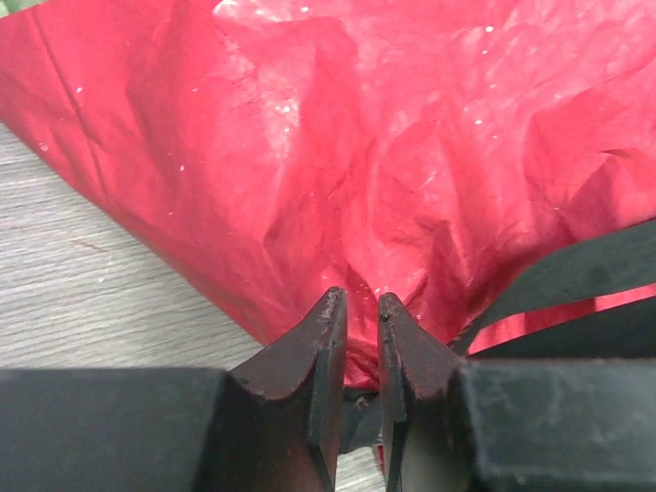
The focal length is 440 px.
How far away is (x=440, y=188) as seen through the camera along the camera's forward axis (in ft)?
0.622

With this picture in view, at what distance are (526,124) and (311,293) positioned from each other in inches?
4.65

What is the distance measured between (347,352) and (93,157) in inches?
4.98

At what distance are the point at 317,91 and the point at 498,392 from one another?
0.521 ft

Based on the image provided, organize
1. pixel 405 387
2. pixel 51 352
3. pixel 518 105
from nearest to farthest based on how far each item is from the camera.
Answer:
pixel 405 387 → pixel 518 105 → pixel 51 352

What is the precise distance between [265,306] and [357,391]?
58mm

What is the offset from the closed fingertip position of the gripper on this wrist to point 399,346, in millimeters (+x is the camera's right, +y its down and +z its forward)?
(4, 2, -57)

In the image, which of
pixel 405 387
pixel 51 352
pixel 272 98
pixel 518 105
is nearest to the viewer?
pixel 405 387

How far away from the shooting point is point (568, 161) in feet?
0.600

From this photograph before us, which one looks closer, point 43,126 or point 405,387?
point 405,387

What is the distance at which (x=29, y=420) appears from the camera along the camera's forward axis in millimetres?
33

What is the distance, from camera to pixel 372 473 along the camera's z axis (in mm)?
241

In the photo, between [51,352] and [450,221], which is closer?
[450,221]

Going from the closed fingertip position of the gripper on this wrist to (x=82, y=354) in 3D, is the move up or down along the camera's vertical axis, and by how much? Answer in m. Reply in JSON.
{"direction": "down", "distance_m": 0.033}

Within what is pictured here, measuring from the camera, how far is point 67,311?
0.735ft

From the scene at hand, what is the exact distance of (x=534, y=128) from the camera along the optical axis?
186mm

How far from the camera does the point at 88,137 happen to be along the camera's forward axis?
0.574 feet

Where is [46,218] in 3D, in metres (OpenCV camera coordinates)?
(-0.136, -0.013, 0.226)

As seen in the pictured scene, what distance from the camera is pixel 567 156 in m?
0.183

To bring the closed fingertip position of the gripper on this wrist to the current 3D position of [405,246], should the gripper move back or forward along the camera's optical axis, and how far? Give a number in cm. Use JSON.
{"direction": "forward", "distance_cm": 4.8}

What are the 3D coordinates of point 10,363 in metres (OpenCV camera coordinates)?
(-0.147, 0.055, 0.217)

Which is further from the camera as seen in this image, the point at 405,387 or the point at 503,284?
the point at 503,284

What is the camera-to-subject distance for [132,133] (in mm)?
168

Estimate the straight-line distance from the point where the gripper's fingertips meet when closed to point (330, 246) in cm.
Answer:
4.2

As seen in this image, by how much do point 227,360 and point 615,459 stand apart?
0.223 metres

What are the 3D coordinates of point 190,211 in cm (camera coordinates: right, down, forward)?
(-5.1, -1.3, 17.2)

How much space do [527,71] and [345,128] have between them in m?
0.081
